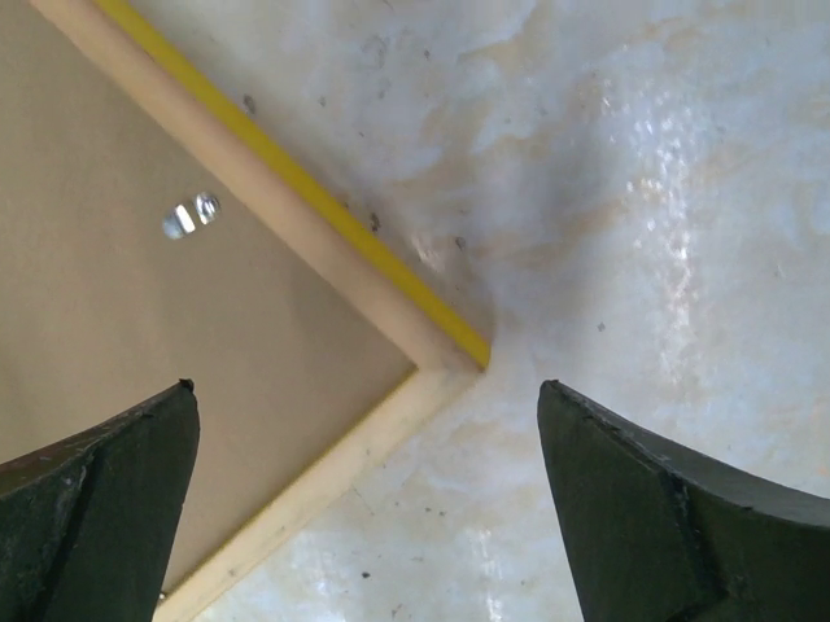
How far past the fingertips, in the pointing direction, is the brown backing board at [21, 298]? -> 7.7 cm in the pointing direction.
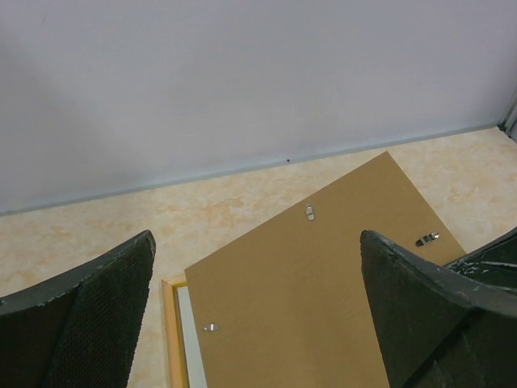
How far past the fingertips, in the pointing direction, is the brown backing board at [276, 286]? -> 9.3 cm in the pointing direction.
